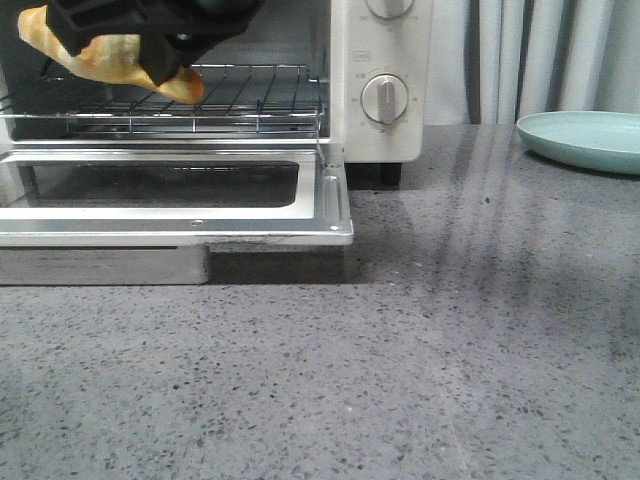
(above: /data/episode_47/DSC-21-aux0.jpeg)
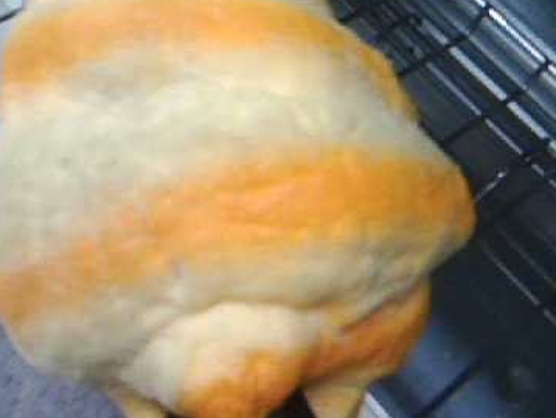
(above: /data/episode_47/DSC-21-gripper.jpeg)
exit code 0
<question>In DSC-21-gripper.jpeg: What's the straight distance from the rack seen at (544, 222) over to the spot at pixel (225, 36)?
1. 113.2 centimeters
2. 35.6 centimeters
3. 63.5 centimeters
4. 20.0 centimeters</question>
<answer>4.</answer>
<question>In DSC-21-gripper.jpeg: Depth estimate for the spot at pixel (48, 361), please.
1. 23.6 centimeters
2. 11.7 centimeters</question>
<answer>2.</answer>
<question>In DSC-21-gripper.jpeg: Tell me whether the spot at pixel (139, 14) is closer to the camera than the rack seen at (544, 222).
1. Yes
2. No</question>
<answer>1.</answer>
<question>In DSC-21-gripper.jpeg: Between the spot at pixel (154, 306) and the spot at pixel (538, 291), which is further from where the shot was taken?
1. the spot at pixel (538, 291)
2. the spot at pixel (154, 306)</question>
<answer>1.</answer>
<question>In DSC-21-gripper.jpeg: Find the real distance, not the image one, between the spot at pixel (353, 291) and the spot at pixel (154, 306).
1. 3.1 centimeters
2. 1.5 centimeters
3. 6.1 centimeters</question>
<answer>1.</answer>
